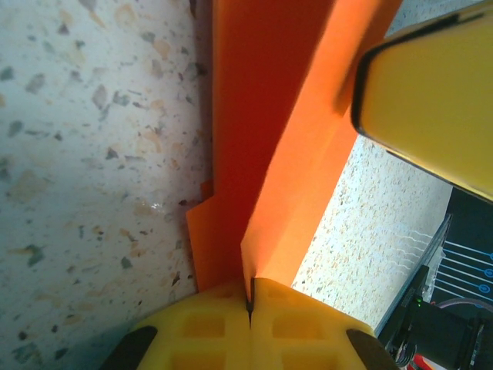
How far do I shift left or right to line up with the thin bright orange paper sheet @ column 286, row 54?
0.3 inches to the right
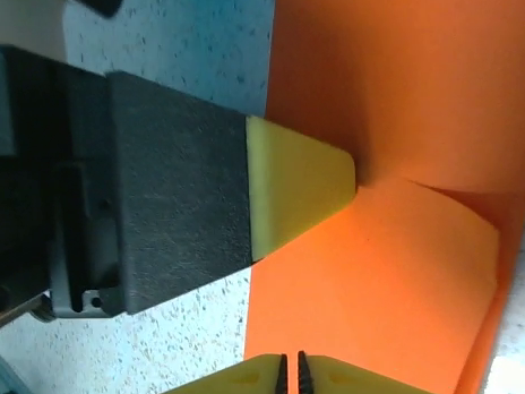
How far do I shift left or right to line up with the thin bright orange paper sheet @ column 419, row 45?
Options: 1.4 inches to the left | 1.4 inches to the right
1.4 inches to the right
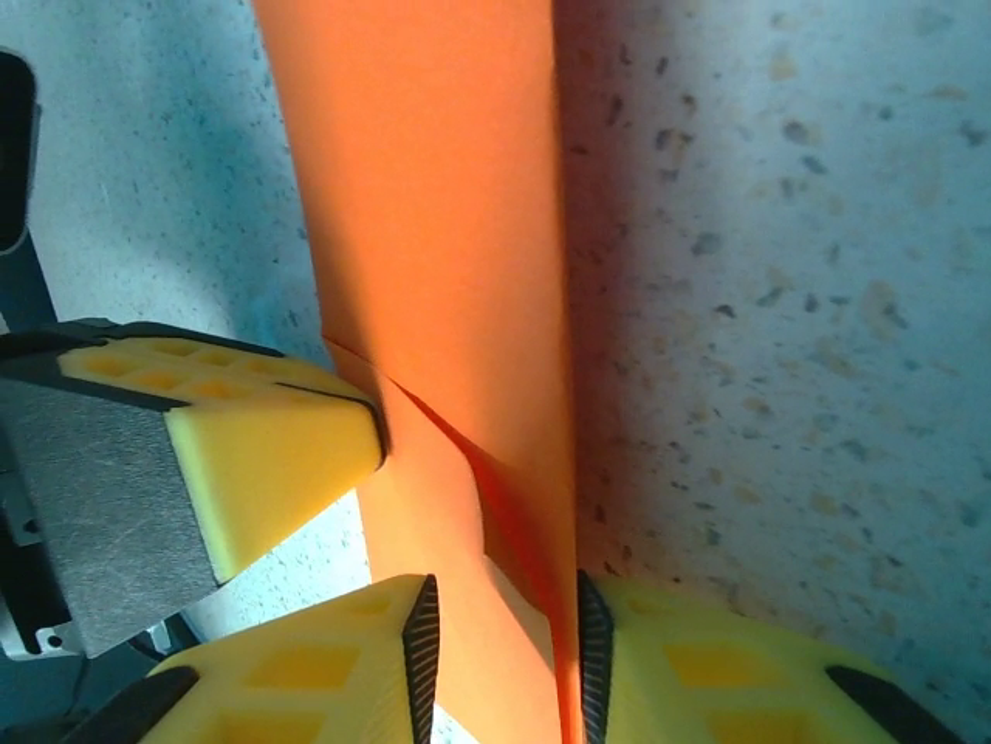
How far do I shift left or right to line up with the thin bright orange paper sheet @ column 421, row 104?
0.5 inches to the left
